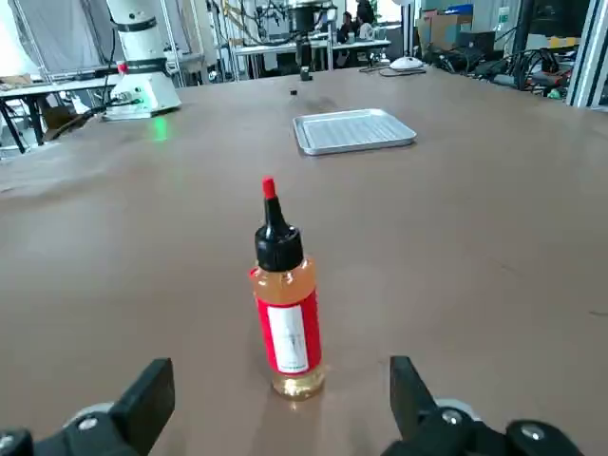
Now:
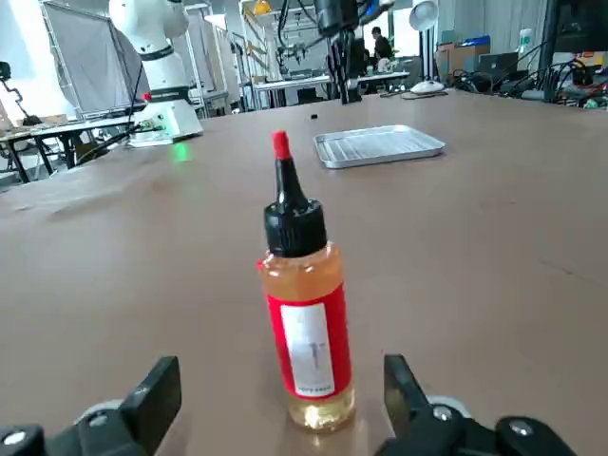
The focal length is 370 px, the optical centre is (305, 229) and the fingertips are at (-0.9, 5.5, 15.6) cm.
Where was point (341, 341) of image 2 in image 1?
[313, 331]
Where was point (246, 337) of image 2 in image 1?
[234, 322]
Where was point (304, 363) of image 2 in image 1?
[285, 349]
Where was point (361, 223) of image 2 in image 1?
[335, 214]
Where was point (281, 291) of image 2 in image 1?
[268, 296]
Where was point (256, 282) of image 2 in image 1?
[243, 277]
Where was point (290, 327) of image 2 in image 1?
[274, 322]
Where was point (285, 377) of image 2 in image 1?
[269, 358]
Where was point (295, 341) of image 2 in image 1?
[278, 333]
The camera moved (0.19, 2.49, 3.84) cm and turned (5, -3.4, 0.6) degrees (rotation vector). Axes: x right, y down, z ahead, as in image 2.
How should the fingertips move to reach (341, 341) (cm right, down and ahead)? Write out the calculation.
Same point in image 1: (313, 331)
Lens distortion: small
With the camera's turn undone = (313, 331) rotated by (-5, 3.4, -0.6) degrees = (337, 367)
Shift in y = 367 - 341 = 26 px
Pixels from centre = 367 - 229 = 138 px
Depth = (focal length · move down - pixels from centre · move ahead) / shift = (370 · 2.49 - 138 · 3.84) / 26 = (921.3 - 529.92) / 26 = 391.38 / 26 = 15.1 cm
Right of the camera = (x - centre x) · depth / focal length = (341 - 305) · 15.1 / 370 = 1.5 cm
Down from the camera = (y - centre y) · depth / focal length = (341 - 229) · 15.1 / 370 = 4.6 cm
From the fingertips = (right, down, depth) - fingertips = (1.5, 4.6, 15.1) - (-0.9, 5.5, 15.6) = (2.4, -0.9, -0.5) cm
Would closing now pinch that exact spot? maybe
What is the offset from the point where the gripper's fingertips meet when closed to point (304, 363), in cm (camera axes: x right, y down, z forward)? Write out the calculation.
Same point in image 1: (285, 349)
Lens distortion: small
With the camera's turn undone = (285, 349) rotated by (-5, 3.4, -0.6) degrees = (308, 386)
Shift in y = 386 - 363 = 23 px
Pixels from centre = 386 - 229 = 157 px
Depth = (focal length · move down - pixels from centre · move ahead) / shift = (370 · 2.49 - 157 · 3.84) / 23 = (921.3 - 602.88) / 23 = 318.42 / 23 = 13.8 cm
Right of the camera = (x - centre x) · depth / focal length = (304 - 305) · 13.8 / 370 = 0.0 cm
Down from the camera = (y - centre y) · depth / focal length = (363 - 229) · 13.8 / 370 = 5.0 cm
From the fingertips = (right, down, depth) - fingertips = (0.0, 5.0, 13.8) - (-0.9, 5.5, 15.6) = (0.9, -0.5, -1.8) cm
Would closing now pinch that exact spot? yes
